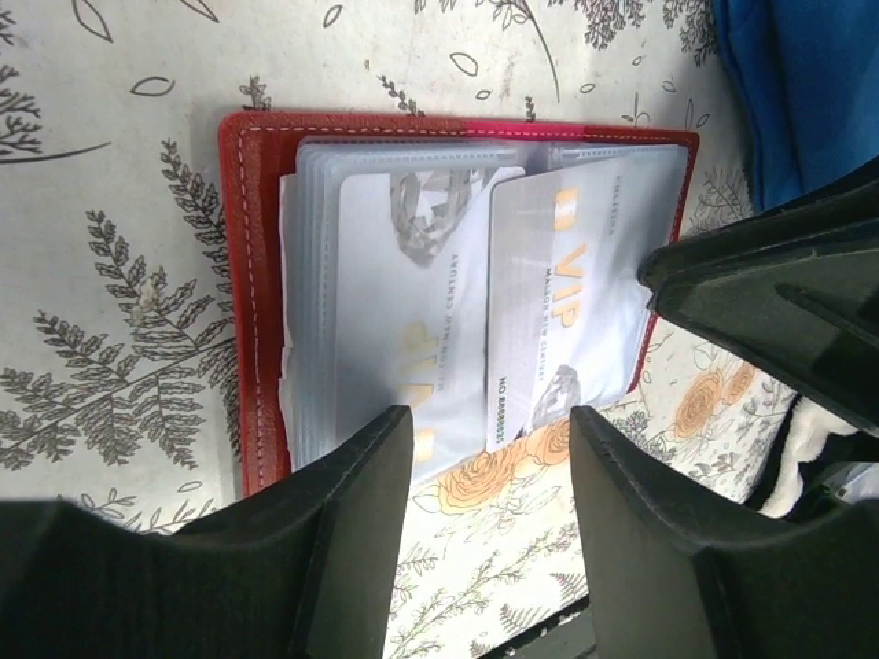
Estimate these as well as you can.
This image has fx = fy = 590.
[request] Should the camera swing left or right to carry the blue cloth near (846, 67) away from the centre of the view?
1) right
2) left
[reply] 2)
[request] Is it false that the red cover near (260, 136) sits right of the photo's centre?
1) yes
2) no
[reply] 1)
